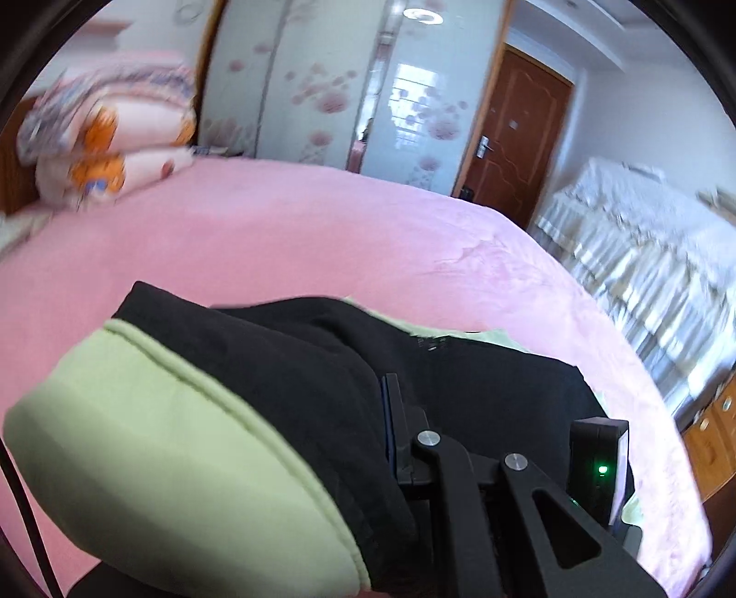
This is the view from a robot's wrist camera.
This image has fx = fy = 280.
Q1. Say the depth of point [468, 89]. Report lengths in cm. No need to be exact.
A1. The camera is 140 cm from point [468, 89].

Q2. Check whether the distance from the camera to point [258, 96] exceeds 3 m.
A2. No.

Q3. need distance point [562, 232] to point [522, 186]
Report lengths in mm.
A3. Just about 1356 mm.

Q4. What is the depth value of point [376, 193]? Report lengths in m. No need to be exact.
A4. Roughly 0.97 m from the viewpoint.

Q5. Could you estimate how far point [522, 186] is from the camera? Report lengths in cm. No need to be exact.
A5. The depth is 235 cm.

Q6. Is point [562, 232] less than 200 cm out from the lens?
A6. Yes.

